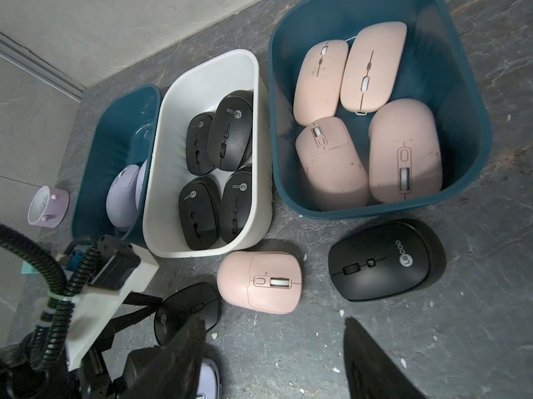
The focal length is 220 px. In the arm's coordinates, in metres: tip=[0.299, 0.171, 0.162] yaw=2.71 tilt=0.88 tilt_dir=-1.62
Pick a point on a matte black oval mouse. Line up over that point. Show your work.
Matte black oval mouse: pixel (199, 202)
Spot straight below the gripper: (339, 302)
Error right in the image ≈ -0.164 m
Error up in the image ≈ 0.108 m
Image right, in the arm's axes = (cos(yaw), sin(yaw)) = (cos(2.71), sin(2.71)) = (-0.908, 0.418)
Image up, in the arm's axes = (-sin(yaw), cos(yaw)) = (-0.418, -0.908)
Move = error right * image right + error up * image up = -0.164 * (-0.908, 0.418) + 0.108 * (-0.418, -0.908) = (0.104, -0.167) m
Goal = tip + move = (0.299, 0.171) + (0.104, -0.167) = (0.403, 0.004) m
Distance to move = sqrt(0.104^2 + (-0.167)^2) = 0.197 m
Already lined up (within 0.02 m)? 0.197 >= 0.02, so no
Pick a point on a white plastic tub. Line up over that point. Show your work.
White plastic tub: pixel (195, 94)
Spot straight below the gripper: (339, 302)
Error right in the image ≈ -0.185 m
Error up in the image ≈ 0.269 m
Image right, in the arm's axes = (cos(yaw), sin(yaw)) = (cos(2.71), sin(2.71)) = (-0.908, 0.418)
Image up, in the arm's axes = (-sin(yaw), cos(yaw)) = (-0.418, -0.908)
Move = error right * image right + error up * image up = -0.185 * (-0.908, 0.418) + 0.269 * (-0.418, -0.908) = (0.056, -0.322) m
Goal = tip + move = (0.299, 0.171) + (0.056, -0.322) = (0.355, -0.151) m
Distance to move = sqrt(0.056^2 + (-0.322)^2) = 0.327 m
Already lined up (within 0.02 m)? 0.327 >= 0.02, so no
